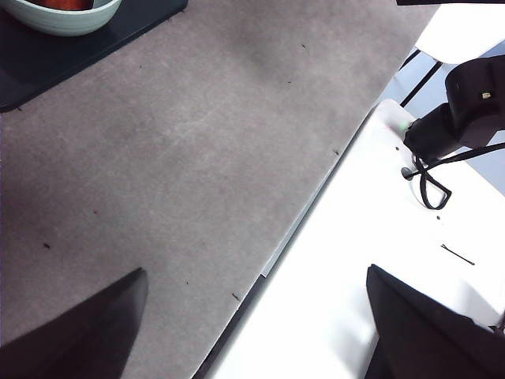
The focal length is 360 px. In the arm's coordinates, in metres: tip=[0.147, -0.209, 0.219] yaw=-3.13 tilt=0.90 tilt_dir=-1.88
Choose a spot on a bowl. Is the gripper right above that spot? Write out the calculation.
Bowl: pixel (64, 19)
Spot straight below the gripper: (170, 334)
Gap right in the image ≈ -0.123 m
Gap up in the image ≈ 0.233 m
Image right, in the arm's axes = (cos(yaw), sin(yaw)) = (cos(-3.13), sin(-3.13)) = (-1.000, -0.012)
Image up, in the arm's axes = (-sin(yaw), cos(yaw)) = (0.012, -1.000)
Move = gap right × image right + gap up × image up = -0.123 × (-1.000, -0.012) + 0.233 × (0.012, -1.000) = (0.126, -0.232) m
Goal = tip + move = (0.147, -0.209) + (0.126, -0.232) = (0.273, -0.441) m
Distance to move = √(0.126² + (-0.232)²) = 0.264 m
Lined up (within 0.02 m)? 0.264 ≥ 0.02, so no
